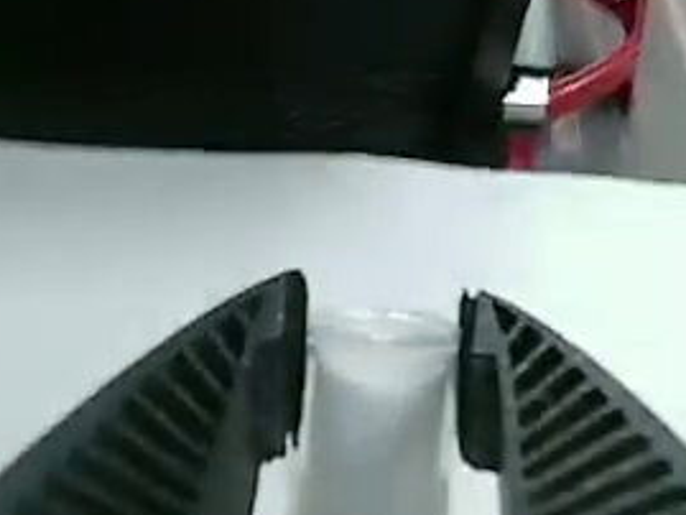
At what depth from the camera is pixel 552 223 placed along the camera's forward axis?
58.3cm

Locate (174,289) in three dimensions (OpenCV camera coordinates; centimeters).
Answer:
(-7.7, 1.4, 54.2)

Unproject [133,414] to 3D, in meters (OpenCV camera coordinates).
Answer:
(-0.019, 0.014, 0.110)

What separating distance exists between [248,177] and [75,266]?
3.87 inches

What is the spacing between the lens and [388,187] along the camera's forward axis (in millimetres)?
593

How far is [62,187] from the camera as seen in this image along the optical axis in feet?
1.91

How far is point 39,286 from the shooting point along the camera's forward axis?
538 mm

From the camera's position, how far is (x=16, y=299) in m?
0.53

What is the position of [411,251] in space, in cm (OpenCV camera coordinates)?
(3.4, -0.3, 56.6)

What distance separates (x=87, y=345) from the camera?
20.45 inches

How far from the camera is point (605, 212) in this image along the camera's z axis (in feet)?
1.93

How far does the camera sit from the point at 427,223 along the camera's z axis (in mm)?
578

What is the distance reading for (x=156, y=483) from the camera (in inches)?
4.03
